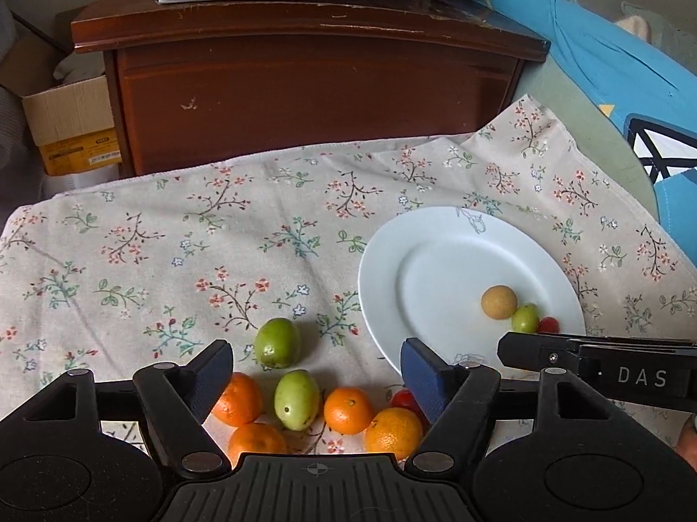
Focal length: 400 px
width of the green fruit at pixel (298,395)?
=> roughly 3 centimeters
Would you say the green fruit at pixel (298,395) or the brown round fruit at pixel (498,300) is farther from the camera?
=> the brown round fruit
